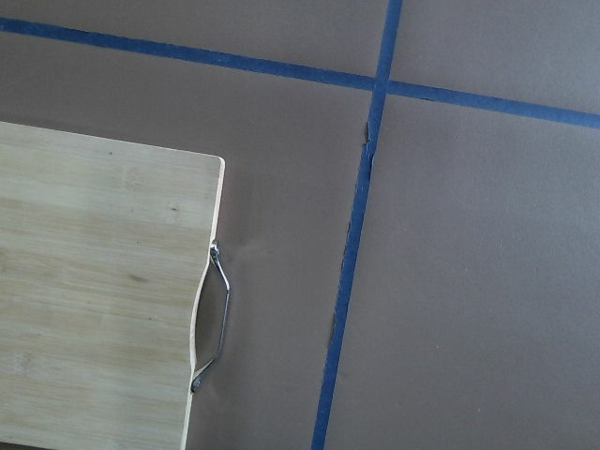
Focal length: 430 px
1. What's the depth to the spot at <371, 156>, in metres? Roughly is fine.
Its depth is about 0.34 m.
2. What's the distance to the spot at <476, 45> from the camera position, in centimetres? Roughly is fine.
It's 33 cm away.
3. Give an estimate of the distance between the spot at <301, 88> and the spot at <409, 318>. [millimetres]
My estimate is 199 mm.
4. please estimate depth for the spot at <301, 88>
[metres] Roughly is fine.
Its depth is about 0.33 m.
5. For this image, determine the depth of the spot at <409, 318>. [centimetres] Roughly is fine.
Approximately 34 cm.
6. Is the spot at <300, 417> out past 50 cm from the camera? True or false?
false
